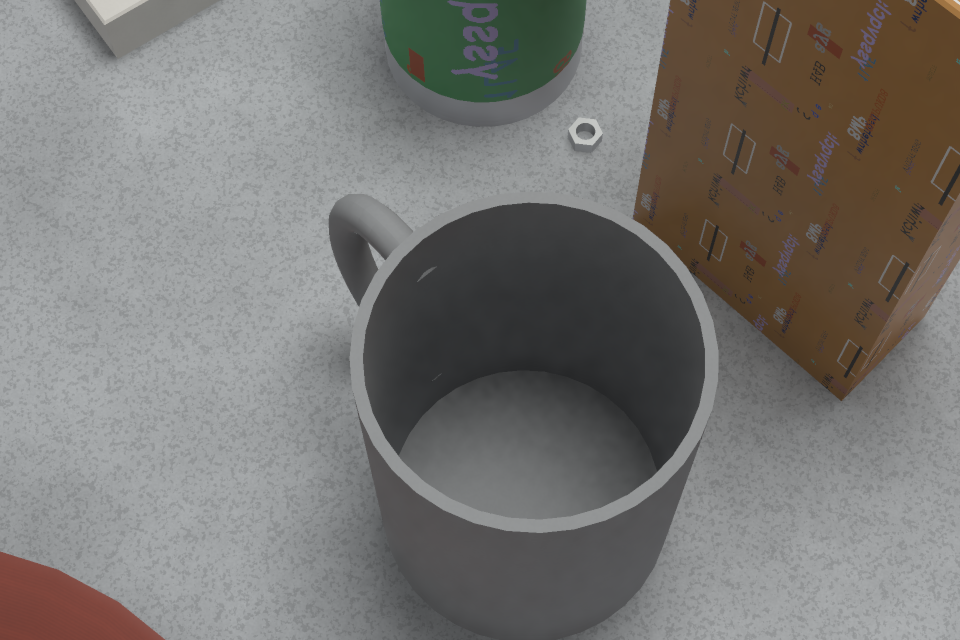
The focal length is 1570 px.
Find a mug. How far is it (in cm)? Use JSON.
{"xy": [524, 402], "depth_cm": 46.4}
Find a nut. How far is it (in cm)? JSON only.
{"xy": [588, 127], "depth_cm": 50.3}
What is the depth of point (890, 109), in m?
0.346
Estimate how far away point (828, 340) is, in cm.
44.6
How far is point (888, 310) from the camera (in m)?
0.408
